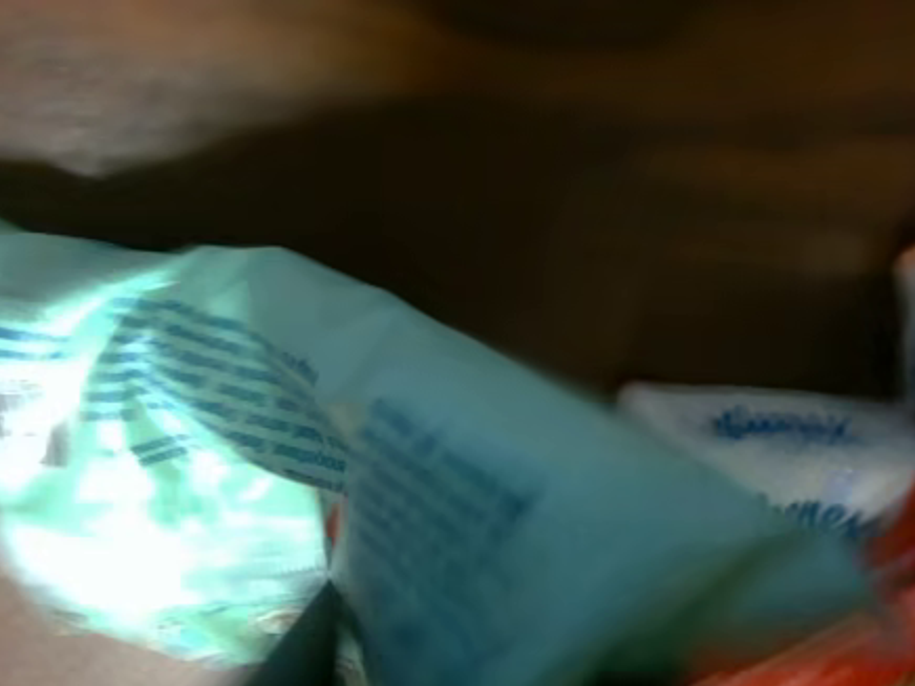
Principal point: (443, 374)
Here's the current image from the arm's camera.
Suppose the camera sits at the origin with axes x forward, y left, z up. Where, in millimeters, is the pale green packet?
(94, 32, -2)
